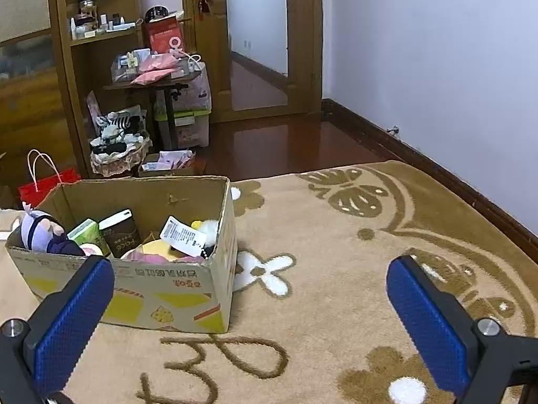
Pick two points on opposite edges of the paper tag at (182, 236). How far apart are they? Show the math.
Physical span ≈ 4.8 cm
Edges: (164, 227), (203, 248)
Apparent span = √((203 − 164)² + (248 − 227)²) = 44 px
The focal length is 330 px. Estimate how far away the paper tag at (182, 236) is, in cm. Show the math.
Depth = focal length × physical span ÷ apparent span = 330 × 4.8 ÷ 44 = 36.0 cm
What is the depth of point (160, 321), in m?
0.289
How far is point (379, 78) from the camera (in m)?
1.591
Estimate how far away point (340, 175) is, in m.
0.559
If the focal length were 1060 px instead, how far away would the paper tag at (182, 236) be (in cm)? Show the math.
Depth = focal length × physical span ÷ apparent span = 1060 × 4.8 ÷ 44 = 115.6 cm
